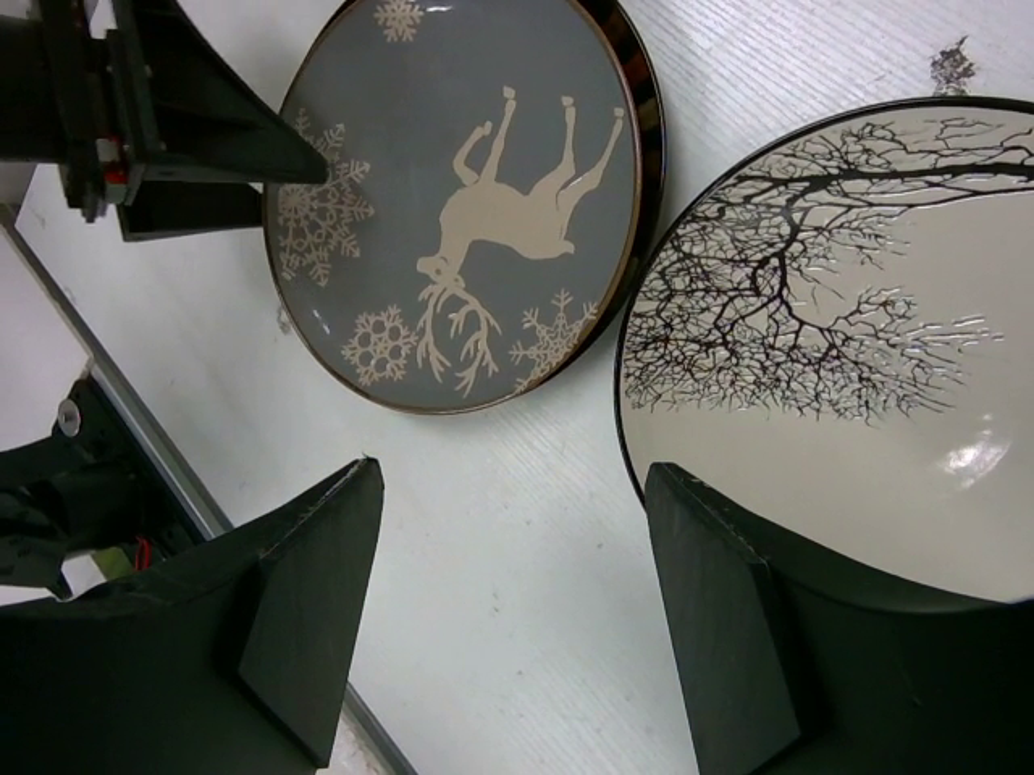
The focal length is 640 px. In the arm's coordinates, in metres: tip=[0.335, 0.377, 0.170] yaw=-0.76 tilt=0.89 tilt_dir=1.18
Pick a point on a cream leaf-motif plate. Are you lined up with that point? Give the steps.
Cream leaf-motif plate: at (828, 351)
Going straight down, the gripper lands at: (658, 416)
Offset right in the image ~ 0.069 m
Offset up in the image ~ 0.028 m
Image right, in the arm's axes = (cos(yaw), sin(yaw)) = (cos(-0.76), sin(-0.76)) = (0.725, -0.689)
Image up, in the arm's axes = (-sin(yaw), cos(yaw)) = (0.689, 0.725)
Move = offset right * image right + offset up * image up = 0.069 * (0.725, -0.689) + 0.028 * (0.689, 0.725) = (0.069, -0.027) m
New position = tip + move = (0.335, 0.377) + (0.069, -0.027) = (0.404, 0.350) m
Distance to move = sqrt(0.069**2 + (-0.027)**2) = 0.074 m
Lined up (within 0.02 m)? 0.074 >= 0.02, so no
